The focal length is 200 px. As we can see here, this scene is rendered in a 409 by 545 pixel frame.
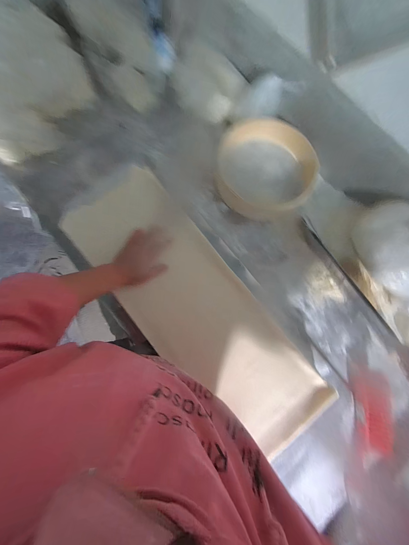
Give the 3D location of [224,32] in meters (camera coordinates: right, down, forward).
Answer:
(0.062, -0.730, 0.615)

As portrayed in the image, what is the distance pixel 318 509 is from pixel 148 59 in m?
1.306

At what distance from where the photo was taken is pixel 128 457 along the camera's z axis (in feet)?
0.443

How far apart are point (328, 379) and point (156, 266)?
0.545 metres

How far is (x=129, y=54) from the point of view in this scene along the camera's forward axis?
59.4cm

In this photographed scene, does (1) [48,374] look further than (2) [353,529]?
No

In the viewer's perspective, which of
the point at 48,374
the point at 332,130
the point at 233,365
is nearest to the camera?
the point at 48,374

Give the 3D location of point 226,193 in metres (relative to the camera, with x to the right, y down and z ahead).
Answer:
(0.072, -0.258, 0.660)

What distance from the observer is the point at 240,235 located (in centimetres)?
64.0

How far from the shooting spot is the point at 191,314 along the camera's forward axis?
49.0 cm

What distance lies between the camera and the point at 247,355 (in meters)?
0.460

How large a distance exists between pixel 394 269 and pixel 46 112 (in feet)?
3.631

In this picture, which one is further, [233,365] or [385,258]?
[385,258]

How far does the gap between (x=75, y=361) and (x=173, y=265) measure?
30.9 centimetres

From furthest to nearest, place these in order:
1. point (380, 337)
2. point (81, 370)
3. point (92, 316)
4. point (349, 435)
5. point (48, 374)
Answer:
point (92, 316), point (380, 337), point (349, 435), point (81, 370), point (48, 374)

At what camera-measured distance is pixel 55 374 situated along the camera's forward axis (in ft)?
0.581

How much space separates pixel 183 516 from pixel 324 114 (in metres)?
0.921

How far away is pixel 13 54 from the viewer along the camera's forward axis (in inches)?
22.75

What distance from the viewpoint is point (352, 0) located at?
353 mm

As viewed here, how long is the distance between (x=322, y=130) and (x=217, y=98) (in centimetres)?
36.2

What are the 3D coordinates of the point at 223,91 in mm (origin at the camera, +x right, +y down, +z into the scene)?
(61, -592, 660)

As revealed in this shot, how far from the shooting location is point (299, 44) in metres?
0.524

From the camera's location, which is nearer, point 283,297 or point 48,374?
point 48,374
